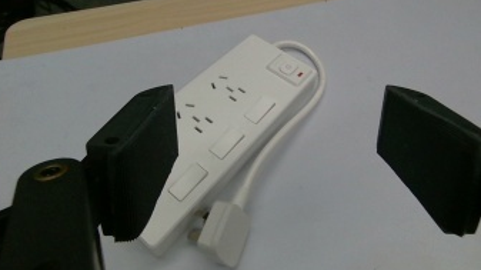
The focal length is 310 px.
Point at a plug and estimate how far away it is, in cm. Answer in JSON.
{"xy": [221, 237], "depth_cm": 20.2}
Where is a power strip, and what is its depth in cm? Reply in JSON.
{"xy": [246, 95], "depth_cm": 28.7}
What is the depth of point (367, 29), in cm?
39.5
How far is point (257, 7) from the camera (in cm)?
44.2
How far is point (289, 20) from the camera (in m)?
0.40
